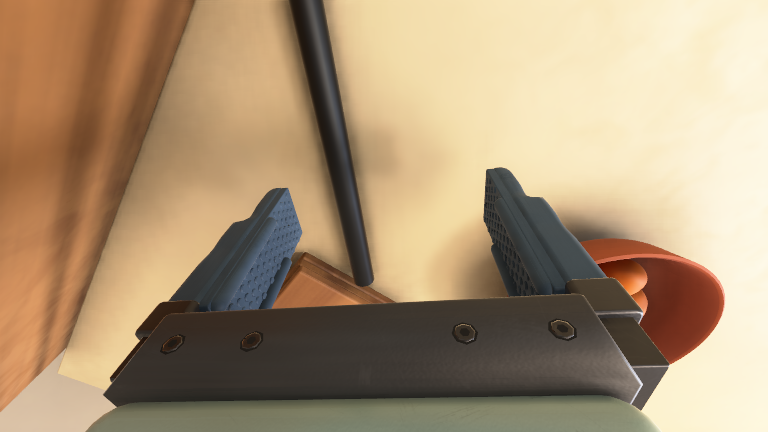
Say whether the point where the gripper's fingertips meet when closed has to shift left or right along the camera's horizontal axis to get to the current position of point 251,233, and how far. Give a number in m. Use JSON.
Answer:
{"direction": "left", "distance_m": 0.053}

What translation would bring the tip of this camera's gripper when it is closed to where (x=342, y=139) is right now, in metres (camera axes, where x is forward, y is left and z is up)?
(0.018, 0.025, 0.036)

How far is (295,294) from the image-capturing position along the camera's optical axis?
0.226 meters

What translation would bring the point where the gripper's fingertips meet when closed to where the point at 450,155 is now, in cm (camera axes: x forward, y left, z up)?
(3.4, -3.9, 3.1)

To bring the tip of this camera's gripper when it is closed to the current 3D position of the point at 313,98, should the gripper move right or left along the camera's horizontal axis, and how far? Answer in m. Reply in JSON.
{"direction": "left", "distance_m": 0.038}

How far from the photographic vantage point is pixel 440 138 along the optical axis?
0.597 feet

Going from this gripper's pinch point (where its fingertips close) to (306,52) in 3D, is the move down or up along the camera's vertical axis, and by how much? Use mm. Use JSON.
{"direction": "up", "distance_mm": 72}

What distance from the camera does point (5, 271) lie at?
154 millimetres

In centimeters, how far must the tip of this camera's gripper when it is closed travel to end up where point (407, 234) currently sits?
7.2

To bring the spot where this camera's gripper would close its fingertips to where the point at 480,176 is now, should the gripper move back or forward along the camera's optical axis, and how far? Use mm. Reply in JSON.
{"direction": "forward", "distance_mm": 40}

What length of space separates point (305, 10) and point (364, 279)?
0.545ft

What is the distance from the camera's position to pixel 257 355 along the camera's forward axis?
60 millimetres

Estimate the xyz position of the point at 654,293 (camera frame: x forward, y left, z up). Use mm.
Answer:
(219, -193, -55)

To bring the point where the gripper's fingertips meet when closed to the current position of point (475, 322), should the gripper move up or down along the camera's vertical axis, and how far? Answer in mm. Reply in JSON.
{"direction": "down", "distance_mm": 27}

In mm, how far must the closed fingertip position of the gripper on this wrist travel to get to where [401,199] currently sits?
53

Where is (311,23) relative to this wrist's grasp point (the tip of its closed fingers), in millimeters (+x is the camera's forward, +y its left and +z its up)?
(-13, 35, 82)

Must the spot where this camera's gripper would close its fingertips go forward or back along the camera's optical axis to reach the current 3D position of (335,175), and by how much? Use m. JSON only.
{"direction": "forward", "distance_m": 0.028}

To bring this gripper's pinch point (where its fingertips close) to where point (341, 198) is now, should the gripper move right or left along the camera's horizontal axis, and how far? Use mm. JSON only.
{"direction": "left", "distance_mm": 28}
